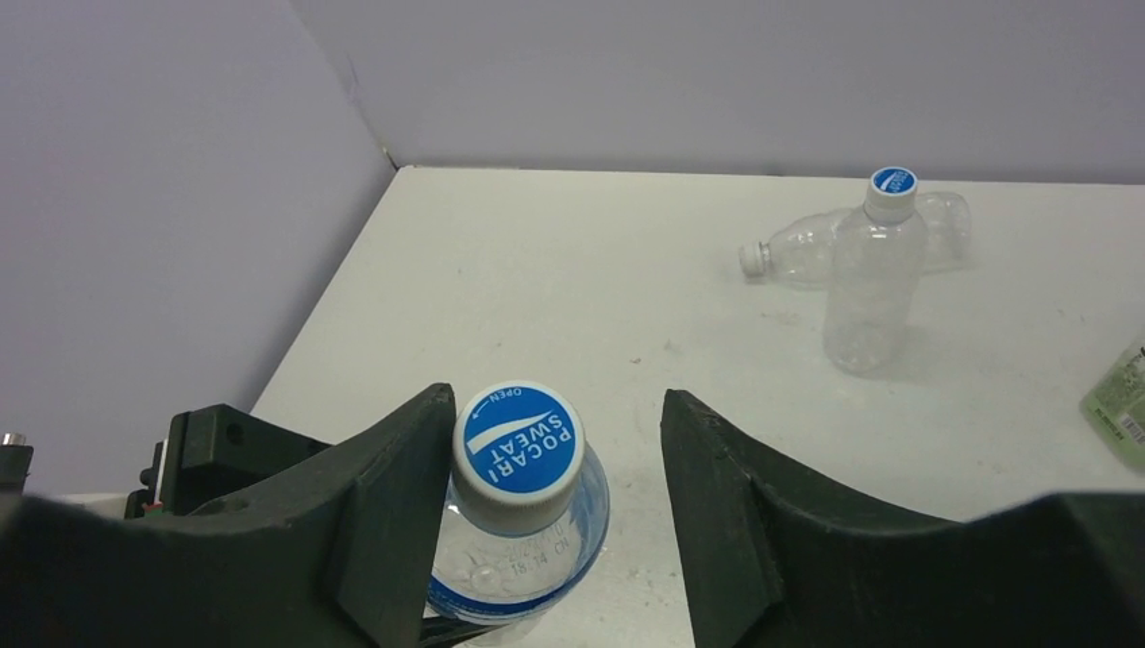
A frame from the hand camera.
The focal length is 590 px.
<question>The blue label at pixel (x=523, y=439) or the plain bottle at pixel (x=881, y=235), farther from camera?</question>
<answer>The plain bottle.</answer>
<question>5 cm: is the blue label at pixel (x=523, y=439) wider than that? (Y/N)</question>
<answer>N.</answer>
<question>I'd like the distance from the camera to the blue-labelled bottle at pixel (x=527, y=498).</question>
<answer>12.6 cm.</answer>
